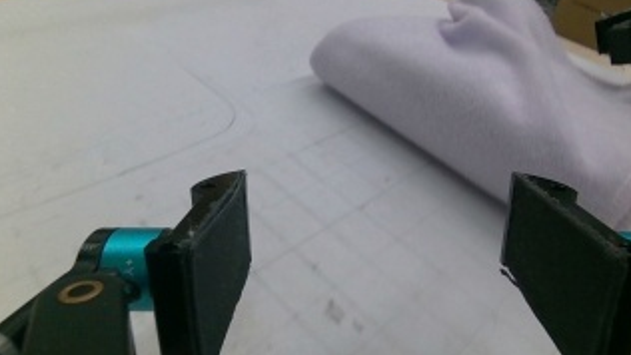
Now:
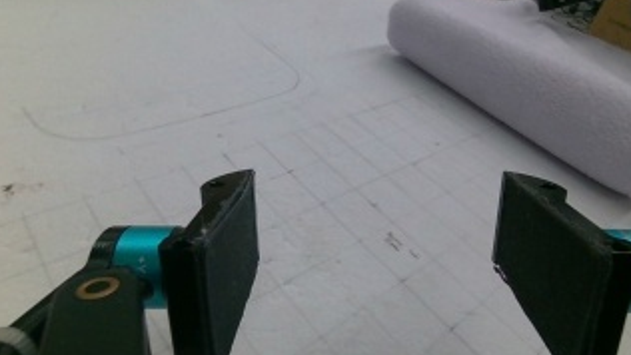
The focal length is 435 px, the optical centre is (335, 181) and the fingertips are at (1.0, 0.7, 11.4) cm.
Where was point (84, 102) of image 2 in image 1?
out of view
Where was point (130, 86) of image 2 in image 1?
[37, 145]
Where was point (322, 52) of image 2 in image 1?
[262, 80]
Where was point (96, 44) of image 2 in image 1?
[1, 96]
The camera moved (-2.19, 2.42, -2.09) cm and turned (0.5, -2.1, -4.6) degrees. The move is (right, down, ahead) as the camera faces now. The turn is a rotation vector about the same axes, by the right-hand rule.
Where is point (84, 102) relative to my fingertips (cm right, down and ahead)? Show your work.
In image 1: out of view, so can't triangulate
Depth ≈ 20.8 cm
Right of the camera = (x − centre x) × depth ÷ focal length = (84 − 335) × 20.8 ÷ 435 = -12.0 cm
Down from the camera = (y − centre y) × depth ÷ focal length = (102 − 181) × 20.8 ÷ 435 = -3.8 cm
Offset = (right, down, depth) − fingertips = (-12.0, -3.8, 20.8) − (1.0, 0.7, 11.4) = (-13.0, -4.5, 9.4) cm
Between the fingers? no
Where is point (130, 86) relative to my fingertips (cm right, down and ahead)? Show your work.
In image 1: (37, 145)
Lens distortion: small
With the camera's turn undone = (37, 145) rotated by (-0.5, 2.1, 4.6) degrees = (64, 127)
Parallax in x = 64 − 130 = -66 px
Pixels from centre = 64 − 335 = -271 px
Depth = (focal length × move right − pixels from centre × move ahead) ÷ parallax = (435 × (-2.19) − (-271) × (-2.09)) ÷ (-66) = (-952.65 − 566.39) ÷ (-66) = -1519.04 ÷ (-66) = 23.0 cm
Right of the camera = (x − centre x) × depth ÷ focal length = (130 − 335) × 23.0 ÷ 435 = -10.8 cm
Down from the camera = (y − centre y) × depth ÷ focal length = (86 − 181) × 23.0 ÷ 435 = -5.0 cm
Offset = (right, down, depth) − fingertips = (-10.8, -5.0, 23.0) − (1.0, 0.7, 11.4) = (-11.8, -5.7, 11.6) cm
Between the fingers? no
